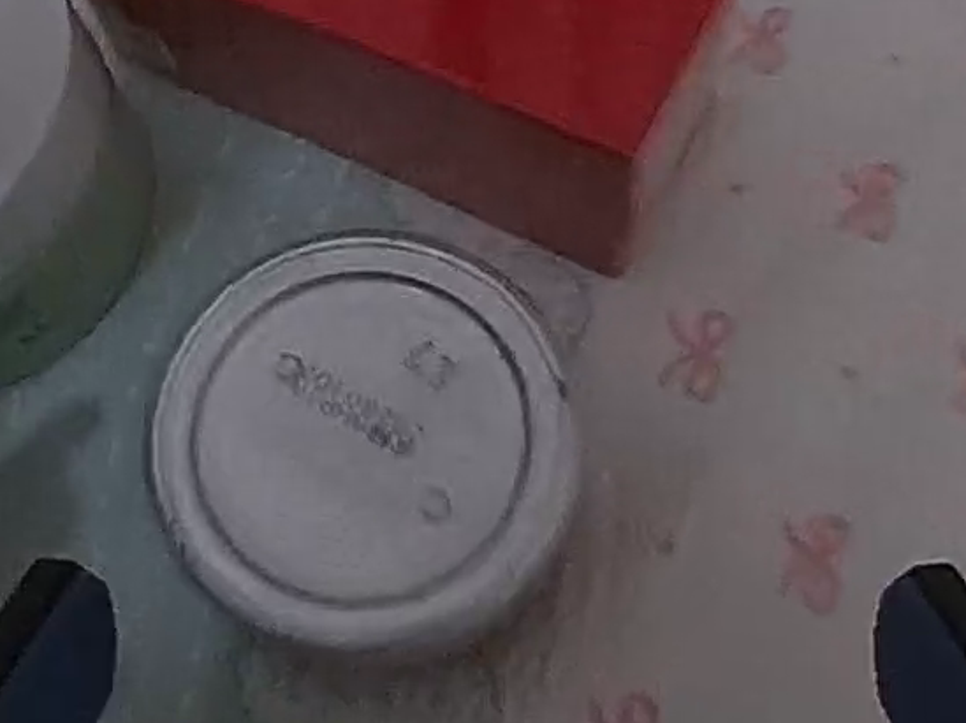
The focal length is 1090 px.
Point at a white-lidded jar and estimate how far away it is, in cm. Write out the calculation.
Pixel: (363, 424)
Opposite edges: (152, 445), (578, 445)
Apparent size = 578 - 152 = 426 px
Real size ≈ 5.2 cm
Distance = focal length · real size / apparent size = 1090 · 5.2 / 426 = 13.3 cm
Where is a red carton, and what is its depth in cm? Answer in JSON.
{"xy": [500, 36], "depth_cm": 14.8}
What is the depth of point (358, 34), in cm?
14.9
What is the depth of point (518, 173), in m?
0.16
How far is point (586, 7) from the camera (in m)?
0.15
